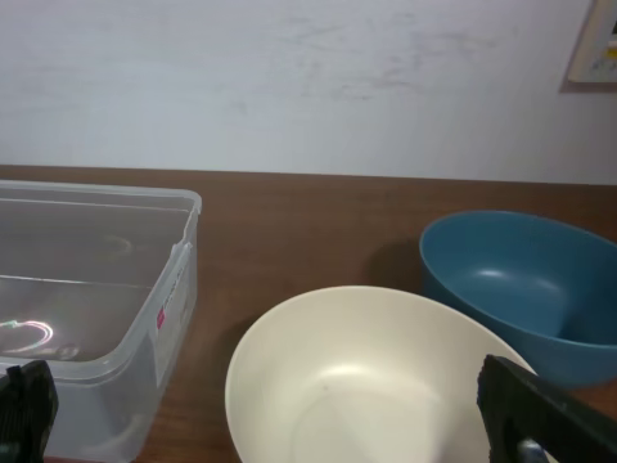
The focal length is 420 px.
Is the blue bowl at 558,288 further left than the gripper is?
No
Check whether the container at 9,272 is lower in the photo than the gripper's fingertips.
No
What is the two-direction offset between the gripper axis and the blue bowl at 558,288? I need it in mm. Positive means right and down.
[268, 129]
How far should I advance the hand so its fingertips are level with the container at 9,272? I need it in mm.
274
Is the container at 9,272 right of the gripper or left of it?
left
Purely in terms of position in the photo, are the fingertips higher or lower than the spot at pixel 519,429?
Higher
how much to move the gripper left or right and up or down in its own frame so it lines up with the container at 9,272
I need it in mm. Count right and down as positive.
[-240, 132]
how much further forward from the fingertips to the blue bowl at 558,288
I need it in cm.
24
